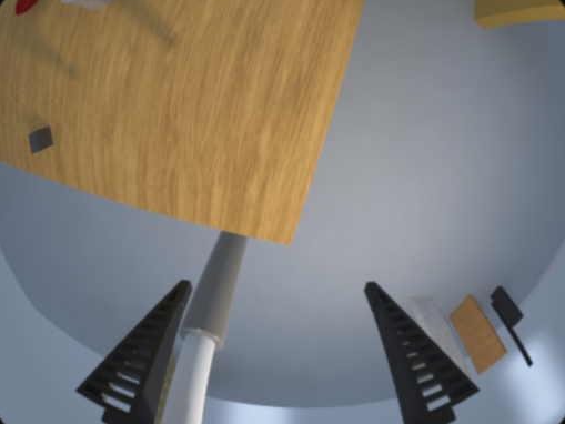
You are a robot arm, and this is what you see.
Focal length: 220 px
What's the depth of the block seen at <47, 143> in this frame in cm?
17.4 cm
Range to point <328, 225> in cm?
103.2 cm
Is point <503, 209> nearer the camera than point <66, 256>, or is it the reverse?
Point <503, 209>
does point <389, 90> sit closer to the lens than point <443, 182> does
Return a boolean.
True
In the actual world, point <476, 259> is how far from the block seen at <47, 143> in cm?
214.1 cm
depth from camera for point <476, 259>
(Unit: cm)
116.7 cm
